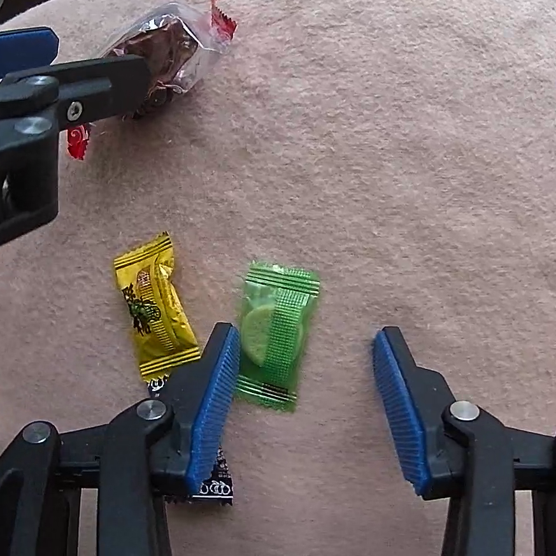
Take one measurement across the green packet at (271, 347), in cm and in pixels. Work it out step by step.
Physical span ~ 4.7 cm
Edges: (262, 405), (285, 265)
Apparent span = sqrt((285 - 262)**2 + (405 - 265)**2) = 142 px
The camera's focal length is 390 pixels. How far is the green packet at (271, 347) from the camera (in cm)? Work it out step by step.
Depth = focal length * physical span / apparent span = 390 * 4.7 / 142 = 12.9 cm
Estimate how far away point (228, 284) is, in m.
0.129
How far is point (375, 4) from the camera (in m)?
0.143
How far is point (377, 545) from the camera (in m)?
0.104
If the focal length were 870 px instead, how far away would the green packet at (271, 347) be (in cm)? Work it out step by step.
Depth = focal length * physical span / apparent span = 870 * 4.7 / 142 = 28.8 cm
